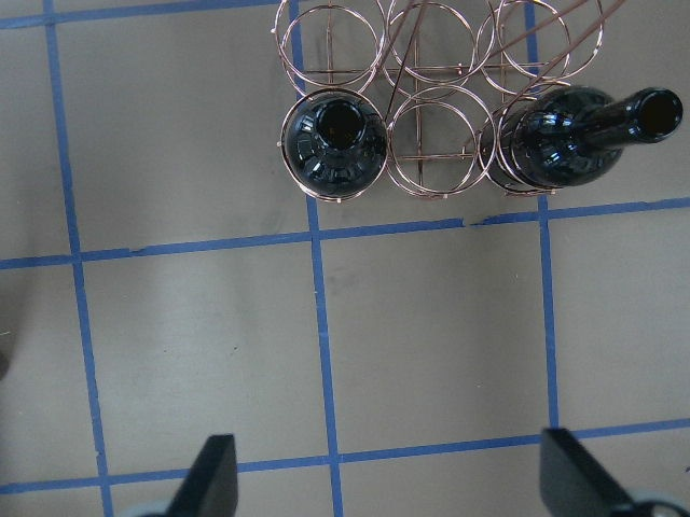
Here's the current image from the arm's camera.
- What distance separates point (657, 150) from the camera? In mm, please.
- around 517 millimetres
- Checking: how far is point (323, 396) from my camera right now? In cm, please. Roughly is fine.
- around 53 centimetres
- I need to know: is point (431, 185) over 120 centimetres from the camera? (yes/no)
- no
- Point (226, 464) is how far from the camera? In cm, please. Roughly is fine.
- around 13 centimetres
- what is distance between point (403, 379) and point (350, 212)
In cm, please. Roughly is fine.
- around 19 centimetres
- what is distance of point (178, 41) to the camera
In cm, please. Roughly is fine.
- around 50 centimetres
